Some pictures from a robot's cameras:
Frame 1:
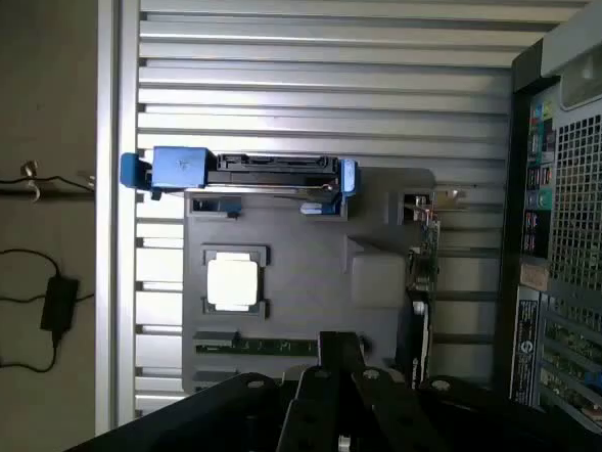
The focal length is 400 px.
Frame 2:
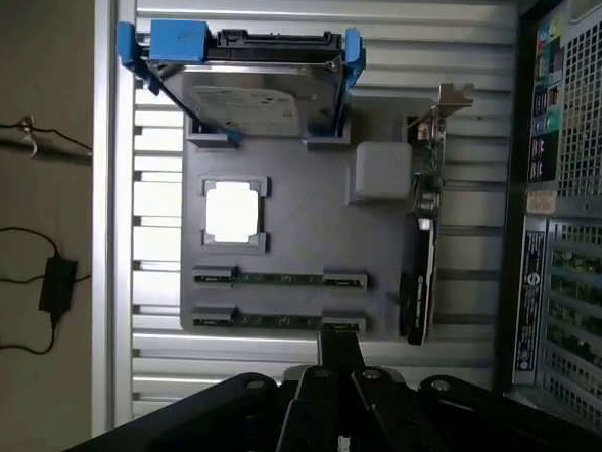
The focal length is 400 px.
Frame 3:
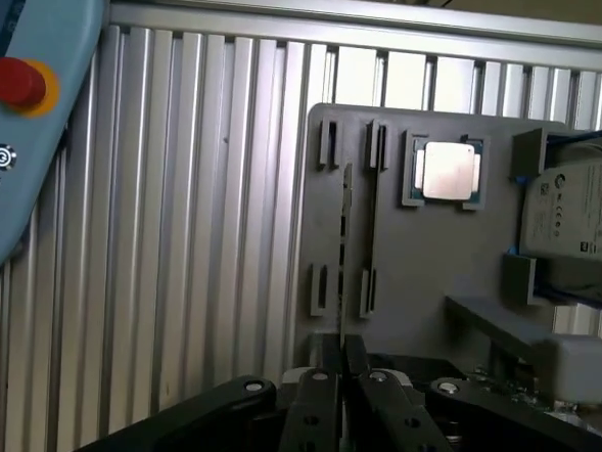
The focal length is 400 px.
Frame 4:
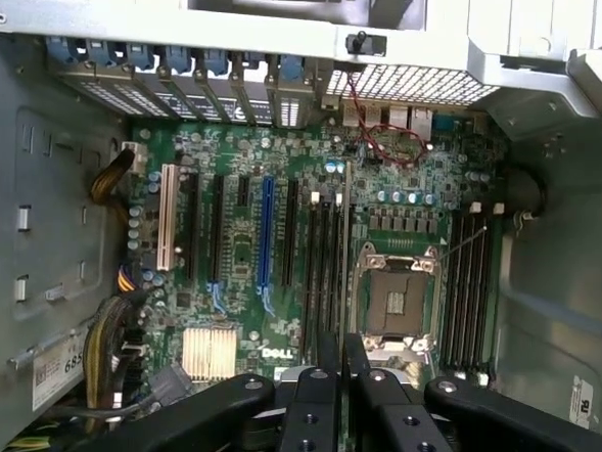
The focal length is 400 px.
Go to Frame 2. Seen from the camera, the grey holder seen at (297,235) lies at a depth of 34.5cm.
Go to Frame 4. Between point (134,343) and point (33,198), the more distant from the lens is point (134,343).
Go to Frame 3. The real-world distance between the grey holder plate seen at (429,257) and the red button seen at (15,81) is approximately 30.5cm.
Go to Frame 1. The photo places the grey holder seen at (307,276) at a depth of 35.1cm.
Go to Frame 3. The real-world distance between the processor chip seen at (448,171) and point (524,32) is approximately 13.6cm.
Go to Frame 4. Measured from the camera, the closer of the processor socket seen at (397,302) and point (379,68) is point (379,68).
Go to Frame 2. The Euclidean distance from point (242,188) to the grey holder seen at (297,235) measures 6.1cm.
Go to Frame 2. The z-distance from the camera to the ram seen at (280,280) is 34.6cm.
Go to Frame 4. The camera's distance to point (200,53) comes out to 21.0cm.
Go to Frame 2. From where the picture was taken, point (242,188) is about 33.4cm away.
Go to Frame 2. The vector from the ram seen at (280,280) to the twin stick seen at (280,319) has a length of 3.4cm.
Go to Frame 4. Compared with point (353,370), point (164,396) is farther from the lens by 21.8cm.
